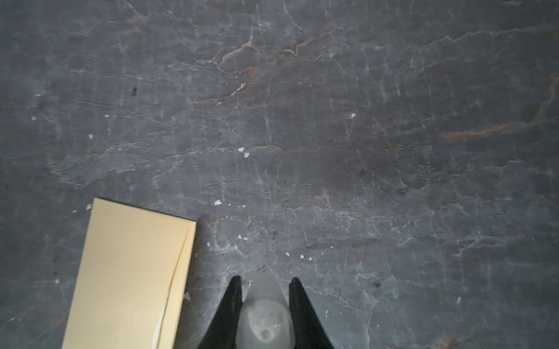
<question>i need the depth for the spot at pixel (x=251, y=136)</question>
<answer>~19.2 cm</answer>
<question>How far off is the spot at pixel (x=38, y=212) from whoever took this picture?</question>
<answer>~20.8 cm</answer>
<question>Between the spot at pixel (x=90, y=288) and the spot at pixel (x=455, y=232), which is nearer the lens?</question>
<answer>The spot at pixel (x=455, y=232)</answer>
<question>how far away is the spot at pixel (x=294, y=172) from the camera in this shot</question>
<answer>~18.6 cm</answer>
<question>Depth to the spot at pixel (x=466, y=12), please.</question>
<answer>~18.0 cm</answer>
